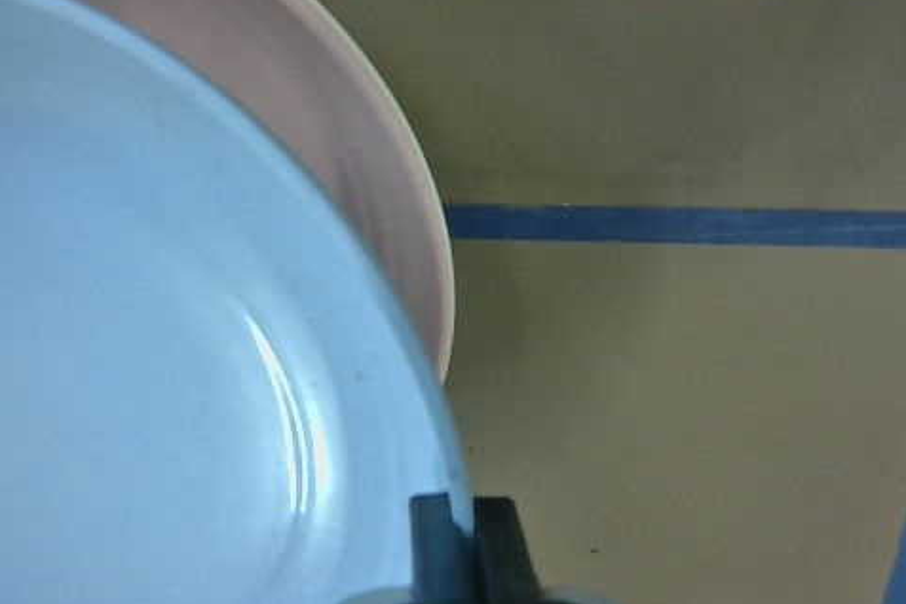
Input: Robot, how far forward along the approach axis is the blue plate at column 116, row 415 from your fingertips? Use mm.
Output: 37 millimetres
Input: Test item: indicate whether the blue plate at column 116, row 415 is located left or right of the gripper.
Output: left
